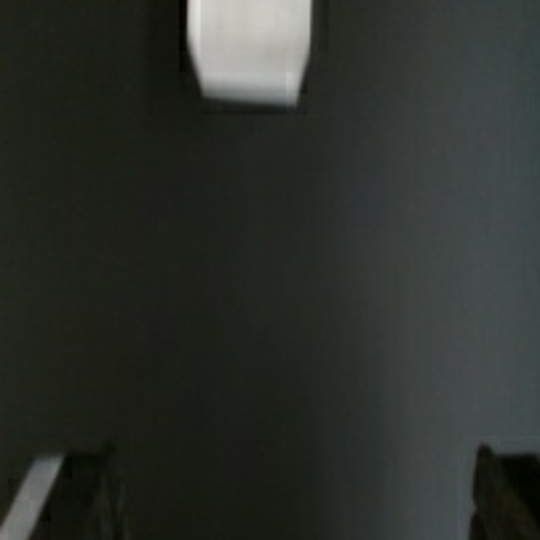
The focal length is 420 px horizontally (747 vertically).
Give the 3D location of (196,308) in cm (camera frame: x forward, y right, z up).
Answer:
(14.1, -2.5, -0.7)

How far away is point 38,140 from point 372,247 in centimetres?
11.3

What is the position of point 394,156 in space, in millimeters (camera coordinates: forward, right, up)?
(144, 42, 22)

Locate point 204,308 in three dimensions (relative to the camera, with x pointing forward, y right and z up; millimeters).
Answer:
(141, -22, -7)

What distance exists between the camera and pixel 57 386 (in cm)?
13.9

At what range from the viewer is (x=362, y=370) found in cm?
14.4

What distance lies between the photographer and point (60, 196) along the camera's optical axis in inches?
5.47

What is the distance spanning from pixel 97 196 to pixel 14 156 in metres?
0.028

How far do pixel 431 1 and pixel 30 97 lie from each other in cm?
13.6

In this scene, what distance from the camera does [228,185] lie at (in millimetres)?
141

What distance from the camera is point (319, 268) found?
0.143 meters

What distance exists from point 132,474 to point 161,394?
0.017 meters

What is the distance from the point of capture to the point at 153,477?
0.461 ft

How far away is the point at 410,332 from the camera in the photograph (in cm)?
14.5

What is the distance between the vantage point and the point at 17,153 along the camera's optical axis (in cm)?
13.8

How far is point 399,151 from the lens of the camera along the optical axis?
5.68 inches

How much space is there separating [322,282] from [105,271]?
72 millimetres

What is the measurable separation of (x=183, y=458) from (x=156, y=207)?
48mm
